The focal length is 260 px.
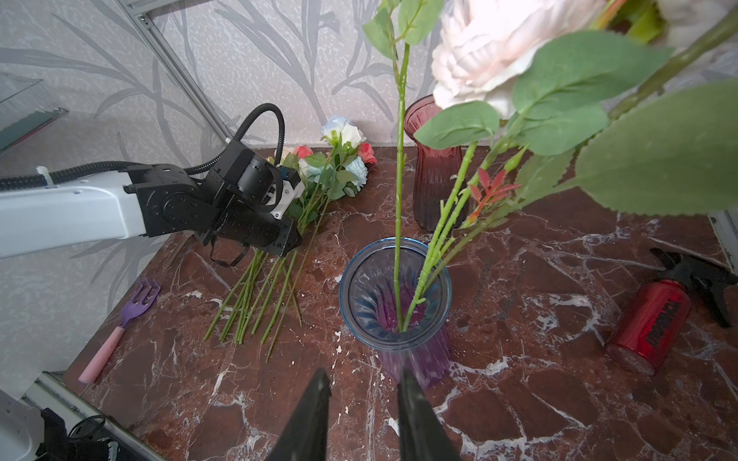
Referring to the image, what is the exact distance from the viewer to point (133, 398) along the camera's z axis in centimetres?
48.4

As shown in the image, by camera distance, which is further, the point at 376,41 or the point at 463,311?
the point at 463,311

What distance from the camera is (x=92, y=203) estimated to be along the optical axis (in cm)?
25.4

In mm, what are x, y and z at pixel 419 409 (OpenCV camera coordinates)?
(17, 46, 72)

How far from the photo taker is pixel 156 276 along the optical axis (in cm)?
65.2

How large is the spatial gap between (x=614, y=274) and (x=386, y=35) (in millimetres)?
456

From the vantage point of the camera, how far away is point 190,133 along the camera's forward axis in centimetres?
81.6

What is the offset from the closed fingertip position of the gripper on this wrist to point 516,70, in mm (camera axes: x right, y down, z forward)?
(67, -114, 15)

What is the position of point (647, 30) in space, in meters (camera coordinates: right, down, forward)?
(0.129, -0.085, 0.117)

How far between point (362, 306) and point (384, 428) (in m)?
0.215

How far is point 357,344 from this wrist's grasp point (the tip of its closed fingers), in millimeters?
361

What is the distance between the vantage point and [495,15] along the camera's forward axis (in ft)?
0.371

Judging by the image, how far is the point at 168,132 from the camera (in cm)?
75.9

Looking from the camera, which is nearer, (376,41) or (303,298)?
(376,41)

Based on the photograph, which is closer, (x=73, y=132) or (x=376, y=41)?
(x=376, y=41)

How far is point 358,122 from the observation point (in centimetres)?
71.5

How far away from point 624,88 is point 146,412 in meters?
0.696

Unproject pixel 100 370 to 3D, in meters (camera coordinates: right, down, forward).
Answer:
(-0.530, 0.265, 0.531)

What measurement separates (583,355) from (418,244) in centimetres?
29.9

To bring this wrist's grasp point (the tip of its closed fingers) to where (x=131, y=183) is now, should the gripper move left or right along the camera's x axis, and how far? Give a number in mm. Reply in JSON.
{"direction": "left", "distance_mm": 244}

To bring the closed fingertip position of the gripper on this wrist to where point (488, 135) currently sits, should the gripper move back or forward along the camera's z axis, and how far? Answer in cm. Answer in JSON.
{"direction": "forward", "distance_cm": 5.0}

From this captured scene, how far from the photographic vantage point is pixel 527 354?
1.195 ft

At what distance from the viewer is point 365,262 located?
0.263 meters

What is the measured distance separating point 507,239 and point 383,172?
1.019ft

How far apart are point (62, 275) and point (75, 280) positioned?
0.086 feet

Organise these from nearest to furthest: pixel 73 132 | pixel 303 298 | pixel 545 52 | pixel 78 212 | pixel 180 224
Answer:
pixel 545 52 → pixel 78 212 → pixel 180 224 → pixel 303 298 → pixel 73 132

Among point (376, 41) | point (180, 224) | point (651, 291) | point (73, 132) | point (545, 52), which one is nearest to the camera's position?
point (545, 52)
